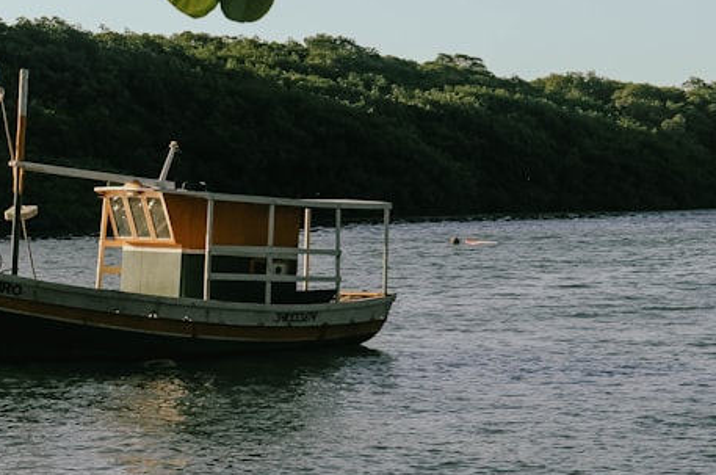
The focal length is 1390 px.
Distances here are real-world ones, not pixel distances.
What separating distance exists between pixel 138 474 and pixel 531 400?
27.8 feet

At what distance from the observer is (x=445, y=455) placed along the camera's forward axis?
2022cm

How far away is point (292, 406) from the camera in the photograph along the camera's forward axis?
24.9m

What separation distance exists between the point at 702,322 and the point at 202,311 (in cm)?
1592

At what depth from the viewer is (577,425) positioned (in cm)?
2244

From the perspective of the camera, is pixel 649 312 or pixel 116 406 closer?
pixel 116 406

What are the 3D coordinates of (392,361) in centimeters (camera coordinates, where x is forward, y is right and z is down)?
(3095, 77, 273)

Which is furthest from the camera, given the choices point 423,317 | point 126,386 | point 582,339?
point 423,317

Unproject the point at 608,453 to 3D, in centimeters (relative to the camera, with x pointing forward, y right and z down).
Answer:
(2009, 362, 312)

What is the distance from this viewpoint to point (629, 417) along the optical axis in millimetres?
23077

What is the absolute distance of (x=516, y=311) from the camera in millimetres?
41899

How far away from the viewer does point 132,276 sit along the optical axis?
3023 centimetres

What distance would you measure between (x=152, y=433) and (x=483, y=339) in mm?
14362

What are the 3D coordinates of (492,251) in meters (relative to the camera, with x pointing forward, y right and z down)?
(72.85, 7.07, 0.74)

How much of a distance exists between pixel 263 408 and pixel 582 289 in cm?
2658

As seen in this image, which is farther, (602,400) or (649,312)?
(649,312)

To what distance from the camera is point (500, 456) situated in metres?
20.0

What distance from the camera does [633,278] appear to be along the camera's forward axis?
54.6 m

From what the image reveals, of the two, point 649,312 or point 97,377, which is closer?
point 97,377

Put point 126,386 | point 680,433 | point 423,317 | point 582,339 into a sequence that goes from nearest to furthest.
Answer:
point 680,433
point 126,386
point 582,339
point 423,317

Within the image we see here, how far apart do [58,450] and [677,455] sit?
355 inches

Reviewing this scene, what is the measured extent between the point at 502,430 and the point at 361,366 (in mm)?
8099

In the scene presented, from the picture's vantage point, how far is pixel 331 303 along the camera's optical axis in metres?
31.1
